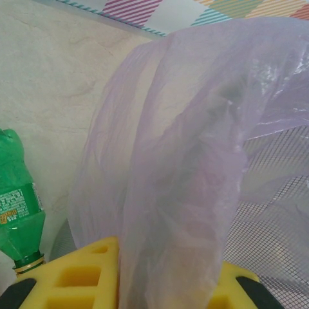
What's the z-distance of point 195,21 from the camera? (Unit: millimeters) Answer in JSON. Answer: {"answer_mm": 508}
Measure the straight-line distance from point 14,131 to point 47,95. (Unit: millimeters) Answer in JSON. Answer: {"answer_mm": 79}
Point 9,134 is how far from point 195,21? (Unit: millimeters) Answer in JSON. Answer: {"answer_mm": 416}
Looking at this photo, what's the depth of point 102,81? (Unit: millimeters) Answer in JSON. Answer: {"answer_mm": 397}
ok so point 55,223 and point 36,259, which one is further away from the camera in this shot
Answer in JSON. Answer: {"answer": "point 55,223"}
